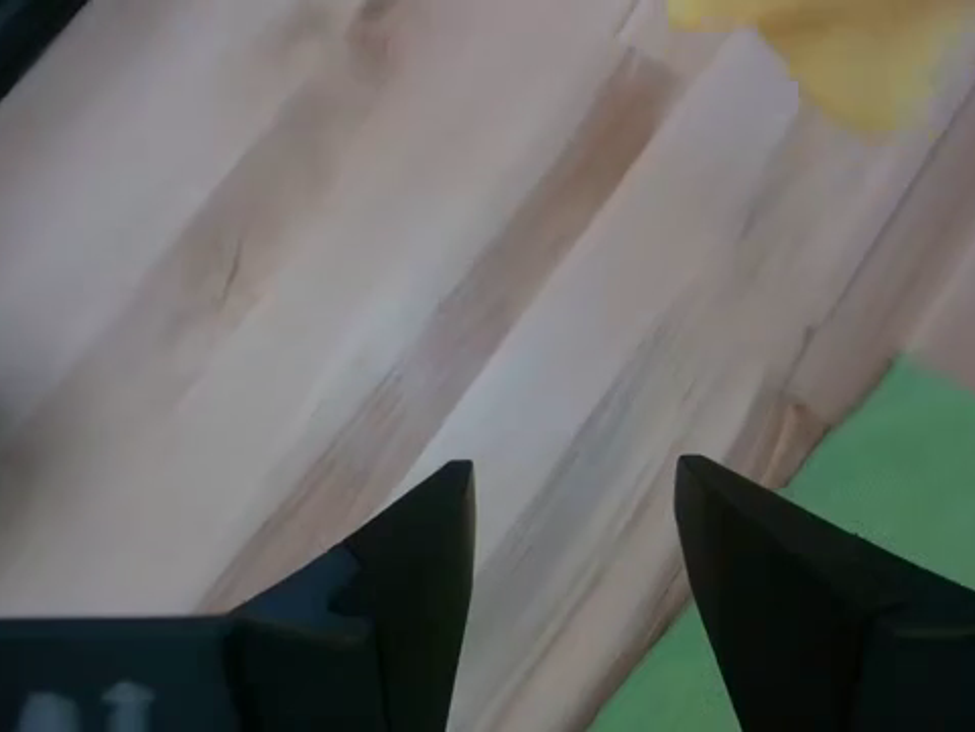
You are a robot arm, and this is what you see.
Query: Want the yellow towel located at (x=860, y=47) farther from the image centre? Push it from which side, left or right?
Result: left
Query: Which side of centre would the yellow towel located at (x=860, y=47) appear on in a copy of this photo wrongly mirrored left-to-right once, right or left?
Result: left
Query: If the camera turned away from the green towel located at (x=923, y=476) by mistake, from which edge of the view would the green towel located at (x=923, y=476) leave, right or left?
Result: right
